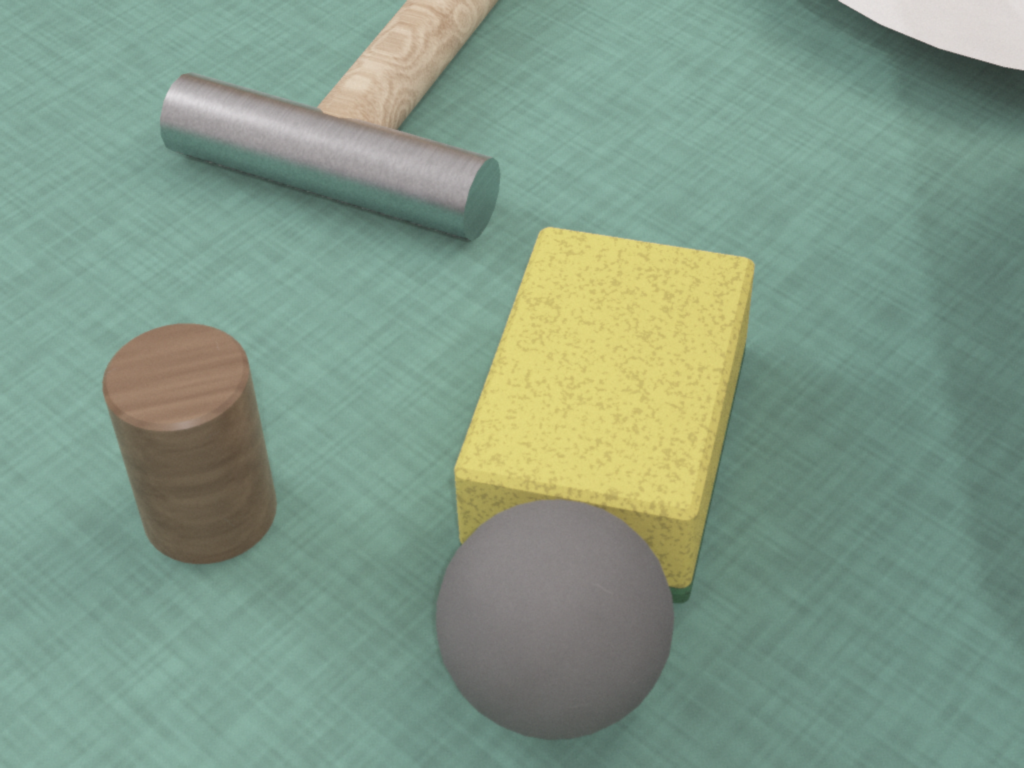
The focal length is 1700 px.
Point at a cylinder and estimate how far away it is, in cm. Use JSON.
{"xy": [192, 441], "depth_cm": 41.7}
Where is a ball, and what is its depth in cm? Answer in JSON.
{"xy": [554, 619], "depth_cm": 37.8}
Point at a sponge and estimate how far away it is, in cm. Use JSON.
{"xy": [613, 390], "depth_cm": 44.1}
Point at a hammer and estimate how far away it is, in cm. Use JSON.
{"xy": [352, 128], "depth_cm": 53.5}
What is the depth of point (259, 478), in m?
0.45
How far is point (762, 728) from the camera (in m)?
0.42
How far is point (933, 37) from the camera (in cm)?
56.8
